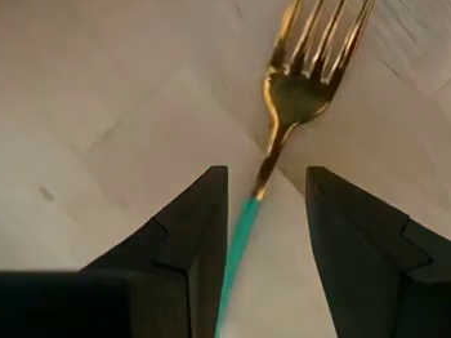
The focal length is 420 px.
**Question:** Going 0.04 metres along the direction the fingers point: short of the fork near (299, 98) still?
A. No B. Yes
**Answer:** A

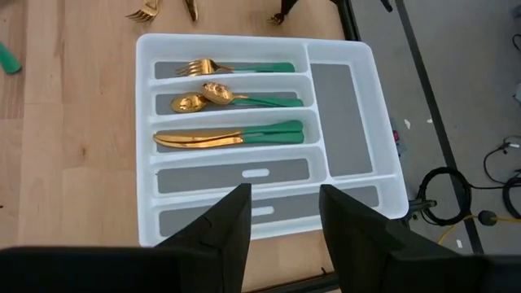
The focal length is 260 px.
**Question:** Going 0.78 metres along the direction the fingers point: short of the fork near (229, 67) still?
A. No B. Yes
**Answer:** A

